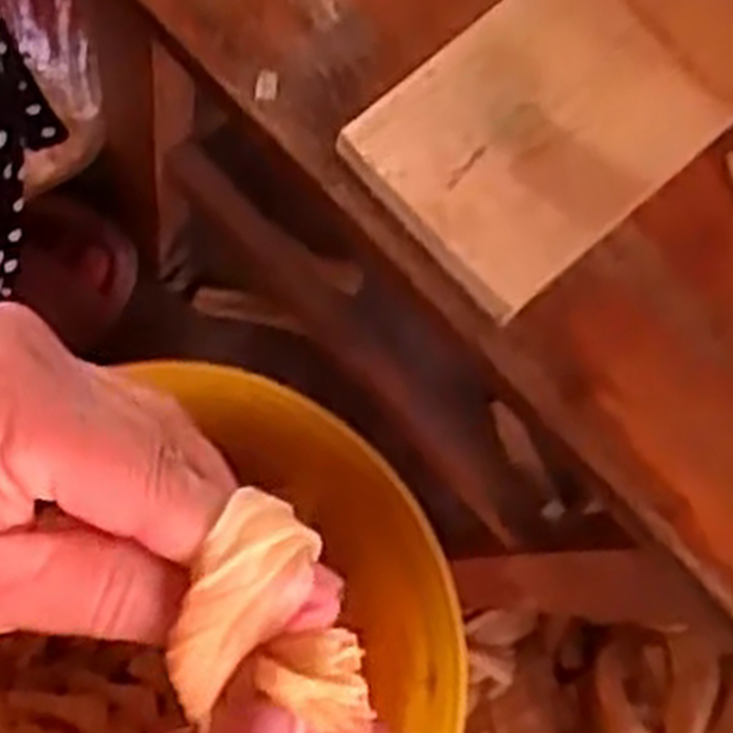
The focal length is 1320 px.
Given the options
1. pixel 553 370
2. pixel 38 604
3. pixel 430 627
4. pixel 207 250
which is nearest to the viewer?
pixel 38 604

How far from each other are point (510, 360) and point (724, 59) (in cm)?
11.4

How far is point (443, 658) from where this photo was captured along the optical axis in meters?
0.618

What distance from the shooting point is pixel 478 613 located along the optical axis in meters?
0.811

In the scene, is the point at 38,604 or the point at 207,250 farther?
the point at 207,250

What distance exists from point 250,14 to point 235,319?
1.325 feet

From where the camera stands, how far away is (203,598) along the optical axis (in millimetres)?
268

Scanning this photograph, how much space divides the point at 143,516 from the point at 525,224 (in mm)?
193

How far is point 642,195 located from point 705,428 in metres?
0.074

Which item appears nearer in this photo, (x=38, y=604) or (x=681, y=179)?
(x=38, y=604)

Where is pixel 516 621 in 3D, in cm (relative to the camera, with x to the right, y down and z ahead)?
(8.5, 14.7, 81.9)

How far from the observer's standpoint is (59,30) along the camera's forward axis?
561 mm

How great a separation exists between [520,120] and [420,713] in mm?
306

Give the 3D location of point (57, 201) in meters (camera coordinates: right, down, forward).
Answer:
(-0.186, -0.099, 0.775)

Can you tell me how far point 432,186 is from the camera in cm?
41.2

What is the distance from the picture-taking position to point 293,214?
811 millimetres

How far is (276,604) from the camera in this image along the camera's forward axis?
273mm

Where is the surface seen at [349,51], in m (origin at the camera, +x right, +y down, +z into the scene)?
(-0.005, -0.104, 0.432)

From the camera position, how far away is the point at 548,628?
0.828 meters

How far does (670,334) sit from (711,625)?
0.403m

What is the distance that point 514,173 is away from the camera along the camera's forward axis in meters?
0.420

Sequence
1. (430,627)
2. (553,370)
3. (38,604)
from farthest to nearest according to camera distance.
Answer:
(430,627) > (553,370) > (38,604)

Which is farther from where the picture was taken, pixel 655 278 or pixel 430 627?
pixel 430 627
